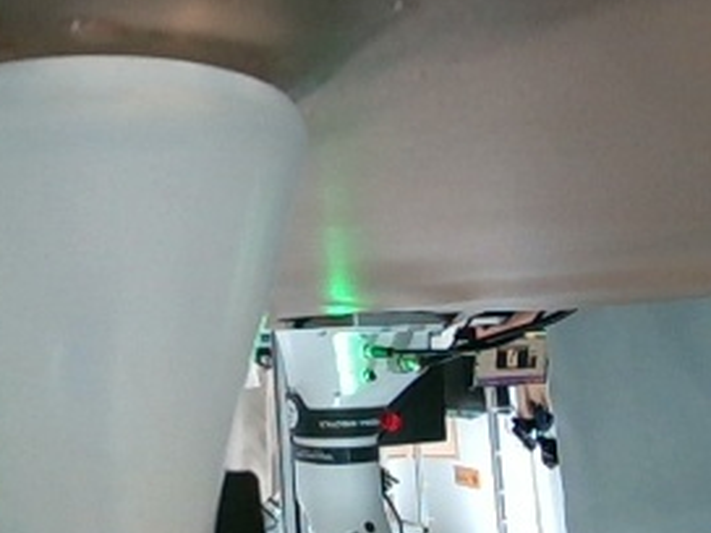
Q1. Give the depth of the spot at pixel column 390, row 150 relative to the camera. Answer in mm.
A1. 216 millimeters

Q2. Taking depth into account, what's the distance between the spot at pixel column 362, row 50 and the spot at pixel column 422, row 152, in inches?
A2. 3.1 inches

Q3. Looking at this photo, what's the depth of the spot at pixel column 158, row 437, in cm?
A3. 13.0 centimeters

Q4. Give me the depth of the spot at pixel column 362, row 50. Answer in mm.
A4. 144 millimeters

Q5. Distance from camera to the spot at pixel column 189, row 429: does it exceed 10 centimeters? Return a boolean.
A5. True

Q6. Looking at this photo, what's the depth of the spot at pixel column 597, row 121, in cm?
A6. 20.2 centimeters

